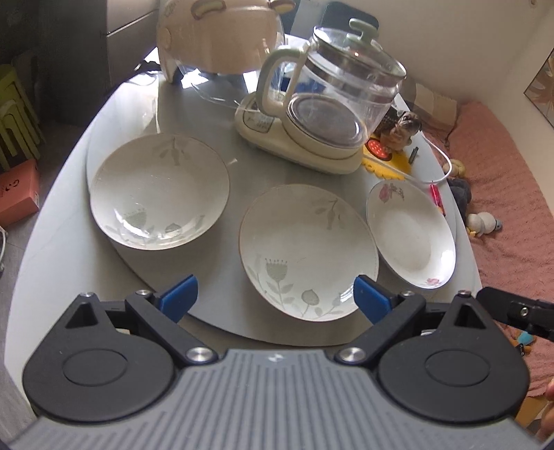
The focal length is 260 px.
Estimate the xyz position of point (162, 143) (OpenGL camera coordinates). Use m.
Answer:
(-0.171, 0.112, -0.350)

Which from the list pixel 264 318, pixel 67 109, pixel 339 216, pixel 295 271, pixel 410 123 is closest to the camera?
pixel 264 318

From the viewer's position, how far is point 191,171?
14.23 inches

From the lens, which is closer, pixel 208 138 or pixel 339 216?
pixel 339 216

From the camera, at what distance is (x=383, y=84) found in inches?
11.61

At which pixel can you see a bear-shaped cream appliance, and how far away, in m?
(214, 37), 0.342 m

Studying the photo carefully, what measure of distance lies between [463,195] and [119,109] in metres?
1.465

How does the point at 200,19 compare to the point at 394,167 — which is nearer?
the point at 200,19

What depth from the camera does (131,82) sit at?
1.469ft

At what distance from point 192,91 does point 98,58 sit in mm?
1004

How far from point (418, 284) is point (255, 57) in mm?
460

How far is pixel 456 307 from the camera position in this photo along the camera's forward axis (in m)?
0.077

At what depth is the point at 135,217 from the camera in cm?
30.5

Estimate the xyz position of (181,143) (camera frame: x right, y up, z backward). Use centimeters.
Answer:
(-14.1, 11.1, -35.6)

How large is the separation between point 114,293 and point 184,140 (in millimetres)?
236

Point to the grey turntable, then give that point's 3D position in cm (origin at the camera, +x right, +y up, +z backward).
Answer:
[231,222], at (-6.0, -0.5, -34.1)

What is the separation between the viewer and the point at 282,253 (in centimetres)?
33.5

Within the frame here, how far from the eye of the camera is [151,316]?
2.96 inches

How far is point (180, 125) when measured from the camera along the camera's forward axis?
41.2 cm
